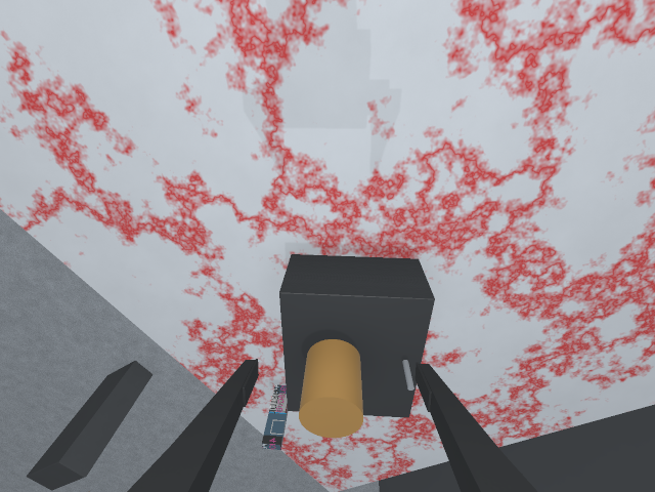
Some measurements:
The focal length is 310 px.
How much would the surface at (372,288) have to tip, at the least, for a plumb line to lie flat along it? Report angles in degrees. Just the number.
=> 0
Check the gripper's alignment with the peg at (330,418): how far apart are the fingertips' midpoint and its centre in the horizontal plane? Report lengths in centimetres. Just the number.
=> 11.5
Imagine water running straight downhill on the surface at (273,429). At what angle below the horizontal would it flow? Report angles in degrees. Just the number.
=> 90
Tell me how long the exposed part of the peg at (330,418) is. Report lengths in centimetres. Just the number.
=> 5.6
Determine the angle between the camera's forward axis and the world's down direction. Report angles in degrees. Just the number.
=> 28
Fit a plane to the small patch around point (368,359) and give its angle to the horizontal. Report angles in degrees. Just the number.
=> 0
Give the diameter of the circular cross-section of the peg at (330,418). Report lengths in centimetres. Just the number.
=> 4.9
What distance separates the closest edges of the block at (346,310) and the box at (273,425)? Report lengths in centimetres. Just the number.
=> 4.3
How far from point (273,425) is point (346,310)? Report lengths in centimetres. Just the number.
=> 19.3
